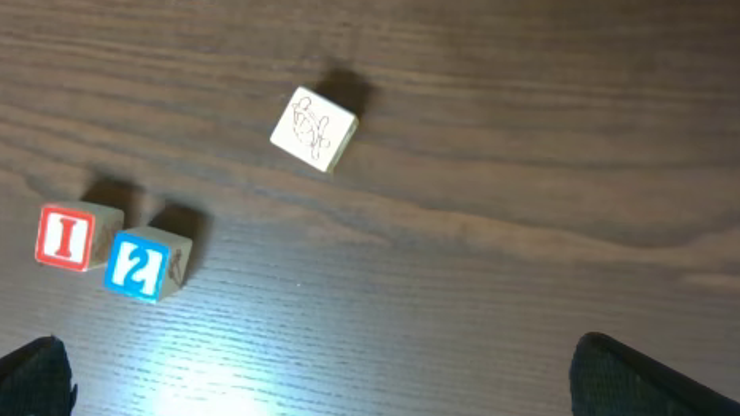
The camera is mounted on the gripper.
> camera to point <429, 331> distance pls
~26.9 centimetres
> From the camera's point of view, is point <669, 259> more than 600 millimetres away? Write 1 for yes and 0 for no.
0
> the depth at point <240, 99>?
~26.6 centimetres
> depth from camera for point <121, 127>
~27.0 centimetres
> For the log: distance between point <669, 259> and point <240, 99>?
~22.5 centimetres
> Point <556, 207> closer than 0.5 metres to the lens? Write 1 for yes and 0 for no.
1
